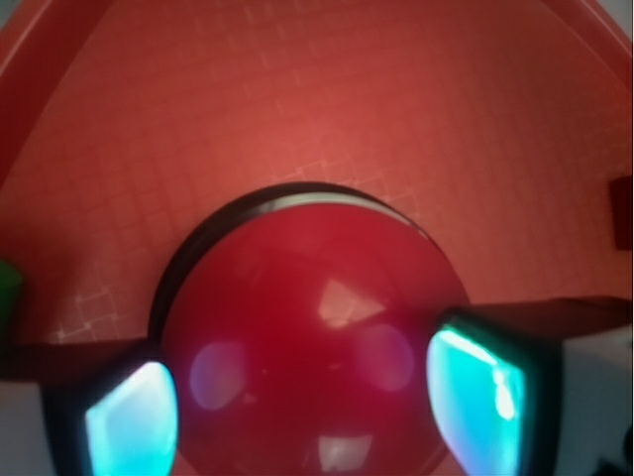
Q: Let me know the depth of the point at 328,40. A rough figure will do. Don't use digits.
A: Ten centimetres
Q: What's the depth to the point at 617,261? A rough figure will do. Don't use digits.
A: Twelve centimetres
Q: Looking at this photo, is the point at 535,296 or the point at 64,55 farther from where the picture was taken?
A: The point at 535,296
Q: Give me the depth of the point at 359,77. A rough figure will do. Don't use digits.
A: Ten centimetres
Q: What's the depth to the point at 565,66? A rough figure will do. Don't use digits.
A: Twelve centimetres
